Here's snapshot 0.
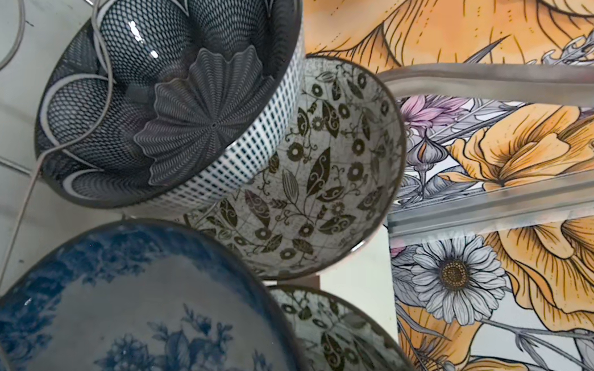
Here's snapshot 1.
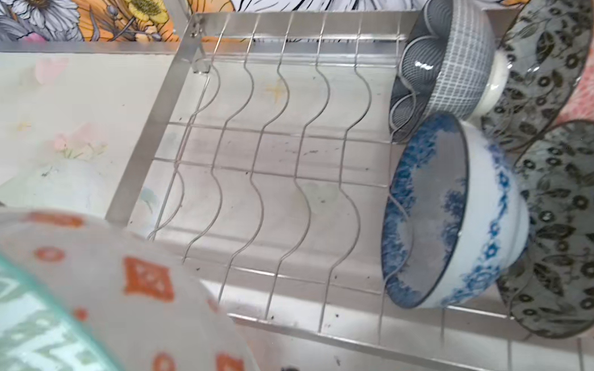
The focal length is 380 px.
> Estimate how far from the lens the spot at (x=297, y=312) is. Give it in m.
Approx. 0.31 metres
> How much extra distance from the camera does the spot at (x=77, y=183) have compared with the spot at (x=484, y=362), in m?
Approx. 0.11 metres
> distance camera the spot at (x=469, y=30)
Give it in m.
Approx. 0.26 metres
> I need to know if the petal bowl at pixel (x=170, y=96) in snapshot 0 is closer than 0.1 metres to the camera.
No
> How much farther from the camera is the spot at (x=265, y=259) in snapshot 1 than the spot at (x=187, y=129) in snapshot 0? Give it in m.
0.16 metres
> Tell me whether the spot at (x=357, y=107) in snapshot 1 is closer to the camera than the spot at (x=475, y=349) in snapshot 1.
No
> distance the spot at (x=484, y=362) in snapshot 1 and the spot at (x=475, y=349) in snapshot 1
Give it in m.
Approx. 0.01 metres
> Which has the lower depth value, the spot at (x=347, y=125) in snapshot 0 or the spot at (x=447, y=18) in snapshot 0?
The spot at (x=347, y=125) in snapshot 0
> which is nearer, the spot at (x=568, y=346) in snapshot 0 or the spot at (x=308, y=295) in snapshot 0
The spot at (x=308, y=295) in snapshot 0
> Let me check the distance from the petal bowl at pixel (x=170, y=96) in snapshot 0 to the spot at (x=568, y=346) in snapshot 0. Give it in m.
Approx. 0.52 metres
